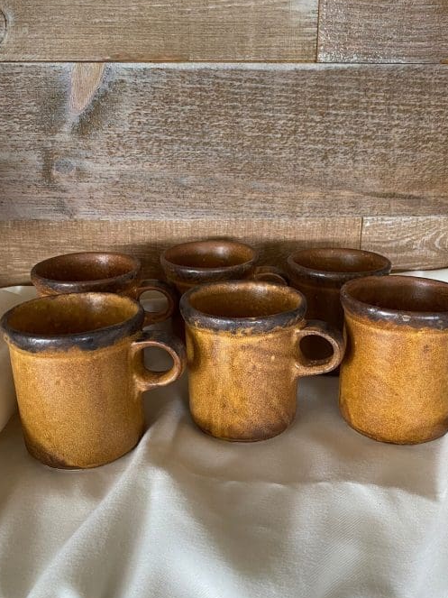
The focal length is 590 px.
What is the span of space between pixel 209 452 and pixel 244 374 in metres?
0.08

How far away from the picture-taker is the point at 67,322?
62cm

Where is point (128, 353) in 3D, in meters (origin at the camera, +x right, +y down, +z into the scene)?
(-0.09, 0.05, 0.55)

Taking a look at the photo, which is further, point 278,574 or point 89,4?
point 89,4

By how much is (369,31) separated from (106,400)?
21.9 inches

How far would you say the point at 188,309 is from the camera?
1.87 ft

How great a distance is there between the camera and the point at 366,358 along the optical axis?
58 cm

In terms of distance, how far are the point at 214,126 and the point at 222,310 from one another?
0.91ft

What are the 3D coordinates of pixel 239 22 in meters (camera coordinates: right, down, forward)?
(0.02, -0.34, 0.74)

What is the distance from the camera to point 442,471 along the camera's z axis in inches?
21.0

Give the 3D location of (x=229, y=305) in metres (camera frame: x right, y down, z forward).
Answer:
(0.01, 0.01, 0.64)

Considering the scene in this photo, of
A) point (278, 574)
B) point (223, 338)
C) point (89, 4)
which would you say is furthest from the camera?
point (89, 4)

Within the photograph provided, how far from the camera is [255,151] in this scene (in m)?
0.79

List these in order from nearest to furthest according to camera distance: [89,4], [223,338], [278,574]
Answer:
[278,574] → [223,338] → [89,4]

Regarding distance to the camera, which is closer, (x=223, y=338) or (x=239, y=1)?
(x=223, y=338)

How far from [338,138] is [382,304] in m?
0.26

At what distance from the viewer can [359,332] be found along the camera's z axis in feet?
1.91

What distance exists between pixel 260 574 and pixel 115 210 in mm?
533

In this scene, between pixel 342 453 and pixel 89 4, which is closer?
pixel 342 453

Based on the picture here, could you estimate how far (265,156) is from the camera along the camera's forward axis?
797 millimetres

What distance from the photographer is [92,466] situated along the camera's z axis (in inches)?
21.7

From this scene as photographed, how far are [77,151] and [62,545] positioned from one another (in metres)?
0.51

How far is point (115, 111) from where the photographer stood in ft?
2.53
